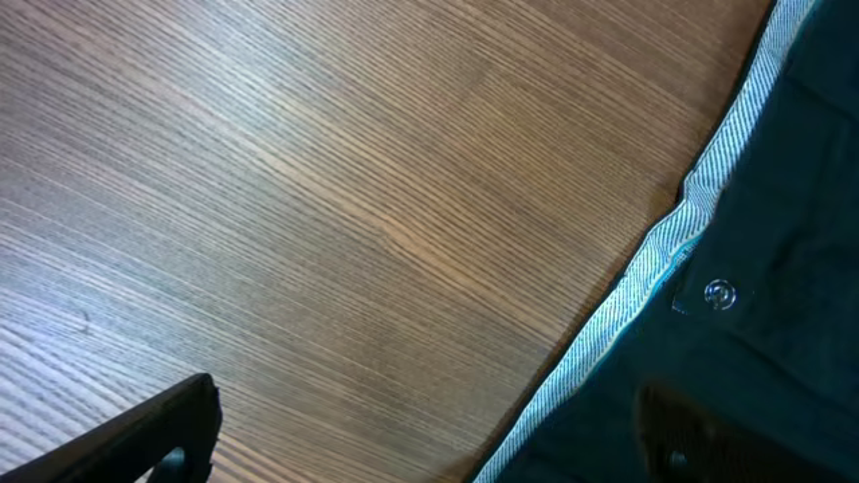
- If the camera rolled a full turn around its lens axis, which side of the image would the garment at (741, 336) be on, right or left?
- Right
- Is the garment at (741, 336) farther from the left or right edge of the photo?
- Left
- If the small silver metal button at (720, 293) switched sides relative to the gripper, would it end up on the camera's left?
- Yes
